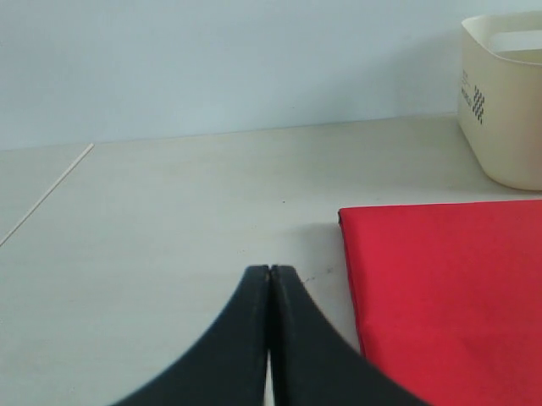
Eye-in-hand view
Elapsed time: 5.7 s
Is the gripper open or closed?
Closed, or very nearly so
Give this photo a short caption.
Gripper near a red cloth and cream container
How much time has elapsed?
5.7 s
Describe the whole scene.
A pale, mostly empty surface meets a light grey-blue wall at the back. A flat red item that looks like folded cloth lies on the right, with part of a cream plastic container behind it. The dark, pointed tips of a gripper reach in from the bottom of the photo.
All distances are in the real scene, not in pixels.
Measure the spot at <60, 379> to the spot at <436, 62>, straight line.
Roughly 60.8 cm.
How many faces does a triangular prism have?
Five
